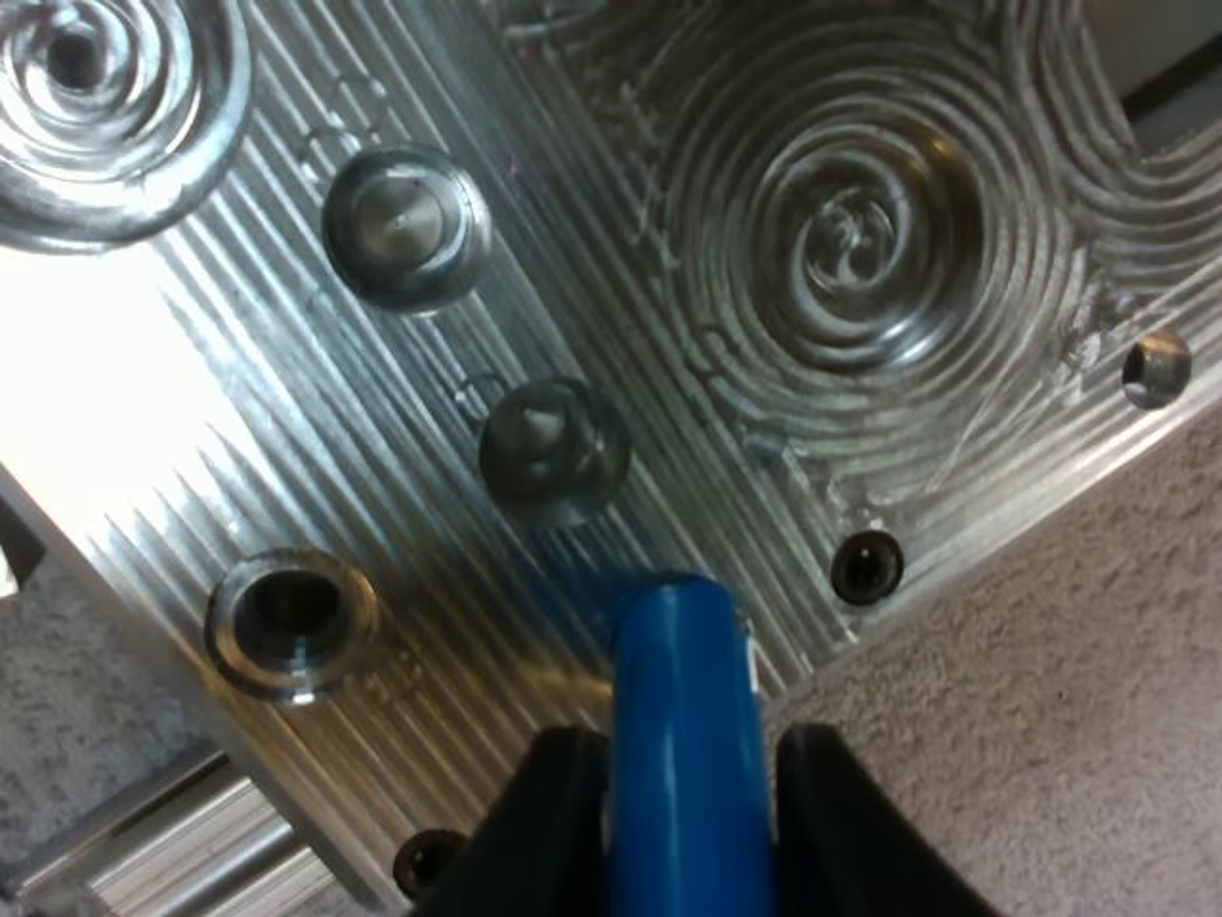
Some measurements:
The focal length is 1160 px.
> Trimming a strip off just one side edge, which side, right or left, would you crop to cut out the blue cylinder at column 690, row 774 but keep the metal fixture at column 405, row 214?
1. left 2. right
2. right
> With x counting up from the image's left edge, would assigning the metal fixture's x to the blue cylinder at column 690, row 774 by mistake give an x that is too small or too large?
1. too small 2. too large
1. too small
> Reading the photo as a north-up map, which of the metal fixture or the blue cylinder at column 690, row 774 would you reach first when walking in from its southern edge?
1. the metal fixture 2. the blue cylinder
2. the blue cylinder
